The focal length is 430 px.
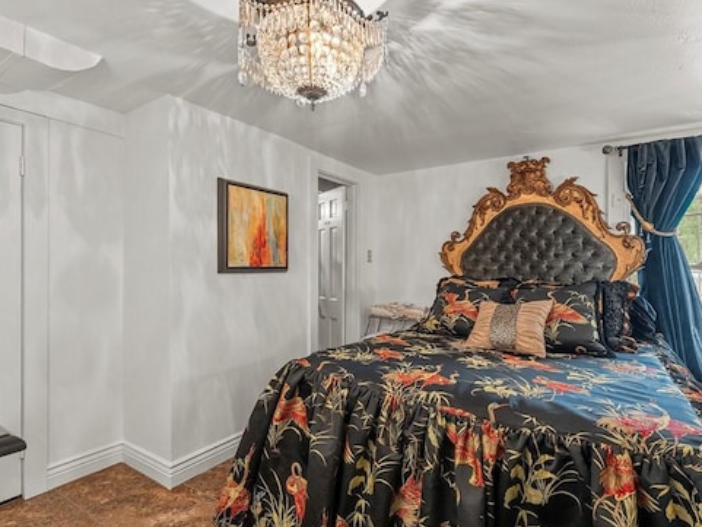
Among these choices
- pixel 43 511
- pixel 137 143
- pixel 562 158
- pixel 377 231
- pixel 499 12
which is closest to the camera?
pixel 499 12

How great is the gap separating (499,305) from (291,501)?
5.07 feet

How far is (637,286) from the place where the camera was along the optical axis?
269 cm

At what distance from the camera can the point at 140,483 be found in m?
2.51

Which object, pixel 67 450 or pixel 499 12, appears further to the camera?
pixel 67 450

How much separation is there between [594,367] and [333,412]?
4.12ft

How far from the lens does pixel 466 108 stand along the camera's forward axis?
262cm

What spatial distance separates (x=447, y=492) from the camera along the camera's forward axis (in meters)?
1.49

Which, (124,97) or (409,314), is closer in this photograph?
(124,97)

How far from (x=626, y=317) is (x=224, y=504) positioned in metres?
2.48

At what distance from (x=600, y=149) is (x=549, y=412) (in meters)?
2.54

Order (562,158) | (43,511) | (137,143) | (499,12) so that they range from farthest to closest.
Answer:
1. (562,158)
2. (137,143)
3. (43,511)
4. (499,12)

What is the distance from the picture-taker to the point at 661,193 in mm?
2885

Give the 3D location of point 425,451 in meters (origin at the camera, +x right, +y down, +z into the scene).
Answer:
(0.27, 0.68, 1.53)

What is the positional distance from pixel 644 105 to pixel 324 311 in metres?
3.14

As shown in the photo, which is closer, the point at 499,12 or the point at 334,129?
the point at 499,12

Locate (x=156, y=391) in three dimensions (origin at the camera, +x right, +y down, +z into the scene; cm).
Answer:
(-114, 76, 257)

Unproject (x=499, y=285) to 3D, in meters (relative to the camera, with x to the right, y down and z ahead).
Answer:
(1.03, 0.15, 2.89)

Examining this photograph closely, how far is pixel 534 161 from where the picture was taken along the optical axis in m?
3.29

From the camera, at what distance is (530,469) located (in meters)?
1.33

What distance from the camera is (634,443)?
1.21m

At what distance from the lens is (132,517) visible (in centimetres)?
217

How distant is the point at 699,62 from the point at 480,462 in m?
2.10
